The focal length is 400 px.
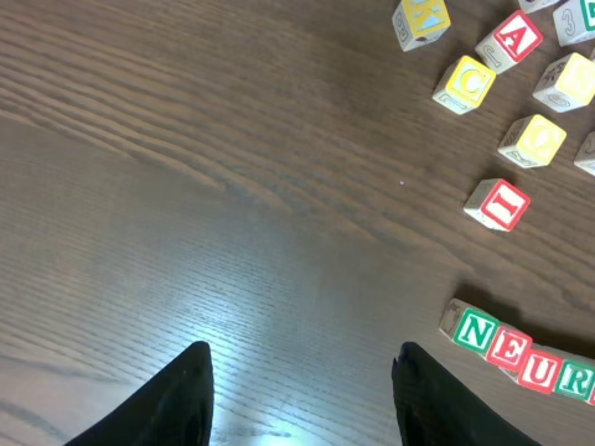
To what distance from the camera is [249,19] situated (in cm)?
32.1

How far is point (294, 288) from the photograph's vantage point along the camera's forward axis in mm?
337

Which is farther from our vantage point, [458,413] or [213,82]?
[213,82]

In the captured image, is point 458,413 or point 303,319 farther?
point 303,319

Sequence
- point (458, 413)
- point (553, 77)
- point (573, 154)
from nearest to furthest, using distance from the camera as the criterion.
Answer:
point (458, 413), point (553, 77), point (573, 154)

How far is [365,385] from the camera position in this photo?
0.344 metres

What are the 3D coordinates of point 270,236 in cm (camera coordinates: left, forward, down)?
(2.2, 33.3, 1.1)

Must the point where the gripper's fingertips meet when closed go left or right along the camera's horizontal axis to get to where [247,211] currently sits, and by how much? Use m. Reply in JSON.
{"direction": "left", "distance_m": 0.041}

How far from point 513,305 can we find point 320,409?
18.8 cm

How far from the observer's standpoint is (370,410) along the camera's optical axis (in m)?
0.345

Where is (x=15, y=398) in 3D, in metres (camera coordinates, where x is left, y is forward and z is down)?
(0.240, 0.340, 0.149)

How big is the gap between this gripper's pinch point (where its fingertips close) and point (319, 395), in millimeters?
274

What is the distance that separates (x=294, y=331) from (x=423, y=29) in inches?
10.11

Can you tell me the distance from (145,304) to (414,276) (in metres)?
0.226

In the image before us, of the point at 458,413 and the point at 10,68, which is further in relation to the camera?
the point at 10,68

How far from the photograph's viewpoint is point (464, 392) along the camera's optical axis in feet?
0.227

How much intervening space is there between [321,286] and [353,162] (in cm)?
10.6

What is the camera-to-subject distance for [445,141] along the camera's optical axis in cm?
33.1

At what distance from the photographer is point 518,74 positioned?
1.075ft

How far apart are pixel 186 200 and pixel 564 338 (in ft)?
1.129

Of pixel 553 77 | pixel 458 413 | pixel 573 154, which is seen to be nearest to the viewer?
pixel 458 413

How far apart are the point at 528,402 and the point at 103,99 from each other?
0.441 meters

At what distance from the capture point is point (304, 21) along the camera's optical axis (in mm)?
322

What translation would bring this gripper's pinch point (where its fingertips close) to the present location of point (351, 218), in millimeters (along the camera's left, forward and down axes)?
(-45, 238, -37)

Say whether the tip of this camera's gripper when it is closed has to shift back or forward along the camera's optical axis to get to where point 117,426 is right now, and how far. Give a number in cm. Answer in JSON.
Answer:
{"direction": "back", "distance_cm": 3.7}

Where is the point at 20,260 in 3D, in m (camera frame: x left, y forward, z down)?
(0.229, 0.332, 0.031)

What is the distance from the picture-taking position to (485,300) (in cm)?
34.0
